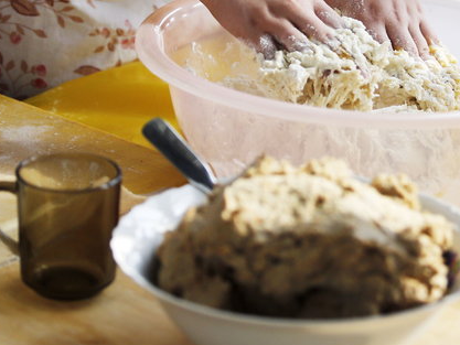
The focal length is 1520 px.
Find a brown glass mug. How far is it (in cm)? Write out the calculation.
Pixel: (62, 223)
Edges: (57, 153), (66, 299)
Apparent span = √((66 - 57)² + (299 - 153)²) = 146 px
Actual span ≈ 8.8 cm
Distance from the camera = focal length × actual span / apparent span = 1520 × 8.8 / 146 = 91.6 cm
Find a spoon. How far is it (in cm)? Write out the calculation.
Pixel: (179, 154)
Edges: (148, 121), (212, 191)
Apparent span = √((212 - 148)² + (191 - 121)²) = 95 px
Actual span ≈ 5.6 cm
Distance from the camera = focal length × actual span / apparent span = 1520 × 5.6 / 95 = 89.6 cm
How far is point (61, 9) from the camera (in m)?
1.321
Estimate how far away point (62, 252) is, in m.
0.914
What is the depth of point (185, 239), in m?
0.833
